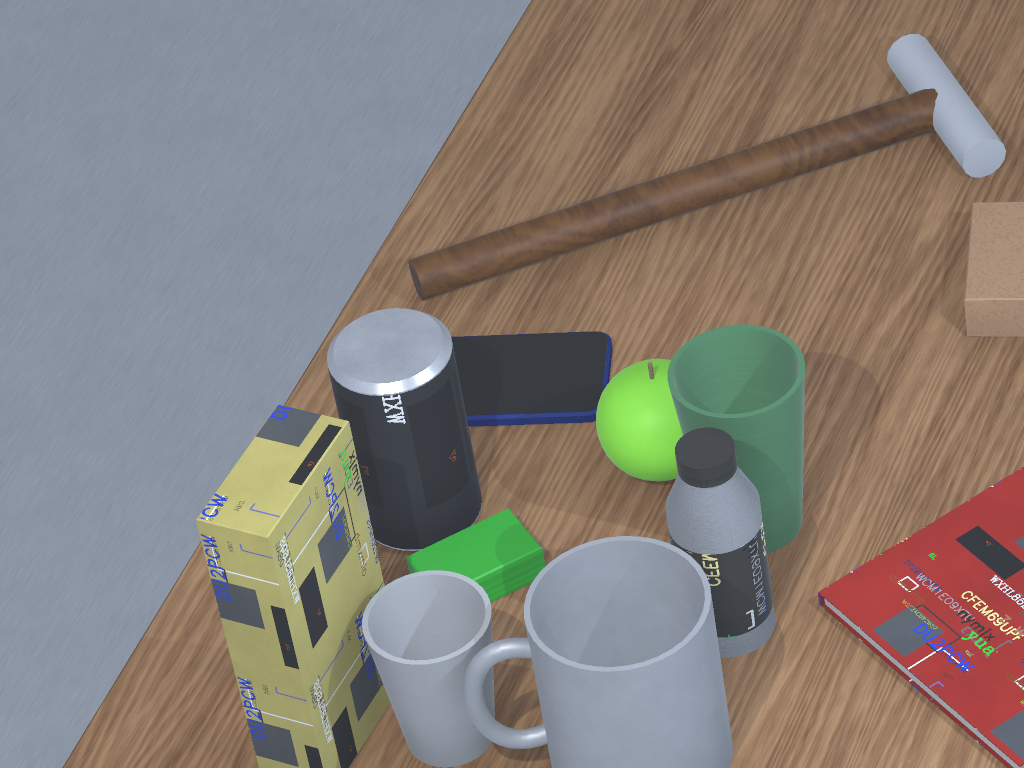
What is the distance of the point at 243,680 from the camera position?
209.1 cm

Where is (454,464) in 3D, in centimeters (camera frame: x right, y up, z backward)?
(-3.0, -4.2, -221.7)

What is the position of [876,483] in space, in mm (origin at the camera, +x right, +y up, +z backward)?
(194, -53, -2241)

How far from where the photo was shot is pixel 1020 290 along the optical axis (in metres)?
2.296

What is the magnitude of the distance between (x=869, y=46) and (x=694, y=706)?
601 mm

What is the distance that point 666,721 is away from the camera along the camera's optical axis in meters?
2.042

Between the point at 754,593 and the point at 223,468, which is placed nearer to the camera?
the point at 754,593

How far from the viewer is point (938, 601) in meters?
2.157

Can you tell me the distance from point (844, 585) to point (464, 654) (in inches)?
8.76

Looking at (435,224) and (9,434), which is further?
(9,434)

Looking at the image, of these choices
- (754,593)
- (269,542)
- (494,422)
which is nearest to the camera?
(269,542)

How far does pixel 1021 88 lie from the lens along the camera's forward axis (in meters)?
2.468

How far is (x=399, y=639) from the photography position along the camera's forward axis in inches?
83.72

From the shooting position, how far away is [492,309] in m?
2.385

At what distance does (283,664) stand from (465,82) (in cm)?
167.3

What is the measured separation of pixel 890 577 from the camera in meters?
2.174

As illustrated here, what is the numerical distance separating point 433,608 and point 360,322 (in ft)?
0.560
